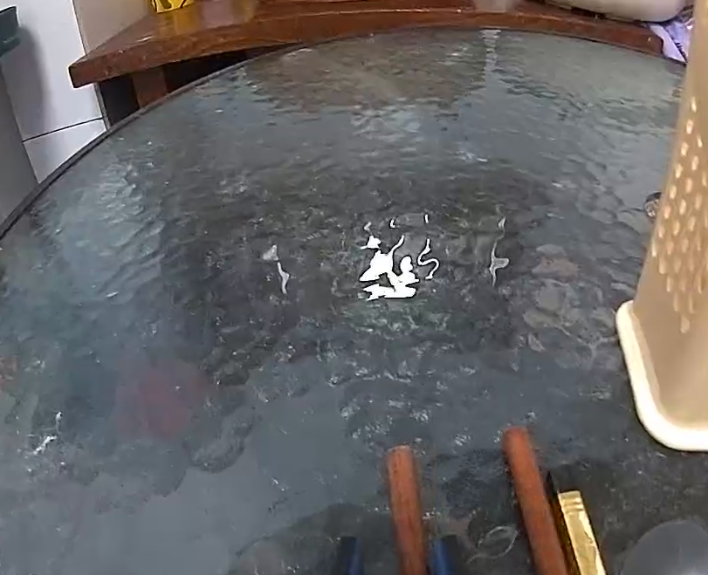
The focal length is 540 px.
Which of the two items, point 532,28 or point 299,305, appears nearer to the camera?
point 299,305

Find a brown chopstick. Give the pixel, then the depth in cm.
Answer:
(413, 551), 11.7 cm

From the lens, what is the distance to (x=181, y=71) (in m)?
0.709

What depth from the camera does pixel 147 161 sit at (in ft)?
1.047

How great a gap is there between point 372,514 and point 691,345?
97 mm

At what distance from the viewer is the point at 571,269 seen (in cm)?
20.3

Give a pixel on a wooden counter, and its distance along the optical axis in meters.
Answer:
(369, 14), 0.611 meters

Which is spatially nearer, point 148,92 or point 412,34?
point 412,34

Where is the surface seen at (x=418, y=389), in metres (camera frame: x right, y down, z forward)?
(0.020, 0.031, 0.163)

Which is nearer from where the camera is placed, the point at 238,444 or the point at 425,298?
the point at 238,444

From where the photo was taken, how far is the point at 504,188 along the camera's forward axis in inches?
10.00

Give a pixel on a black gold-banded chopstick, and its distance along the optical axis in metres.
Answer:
(587,568), 0.106 metres

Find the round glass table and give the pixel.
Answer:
(230, 315)

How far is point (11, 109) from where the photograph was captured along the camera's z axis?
0.730m

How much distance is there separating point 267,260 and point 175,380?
6.8 cm

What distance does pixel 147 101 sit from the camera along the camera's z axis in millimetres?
717

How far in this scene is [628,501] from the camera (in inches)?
4.95

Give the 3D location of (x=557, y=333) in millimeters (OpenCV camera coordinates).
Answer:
(70, 14, 176)

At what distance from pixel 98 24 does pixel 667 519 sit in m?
0.915

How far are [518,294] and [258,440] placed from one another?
10.7 cm

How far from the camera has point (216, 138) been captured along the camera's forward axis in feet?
1.085
